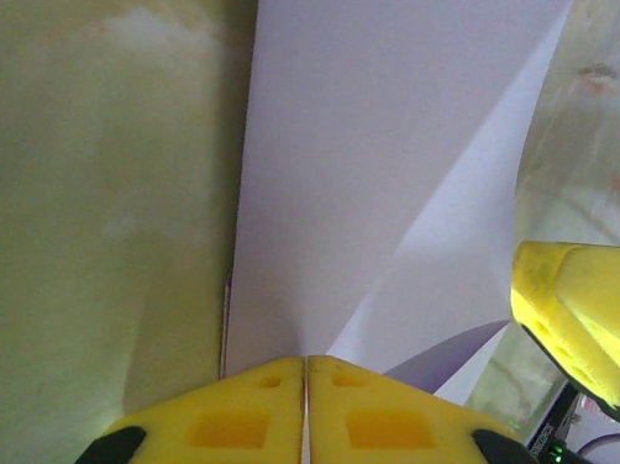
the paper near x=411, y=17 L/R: right
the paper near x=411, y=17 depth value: 8.7 cm
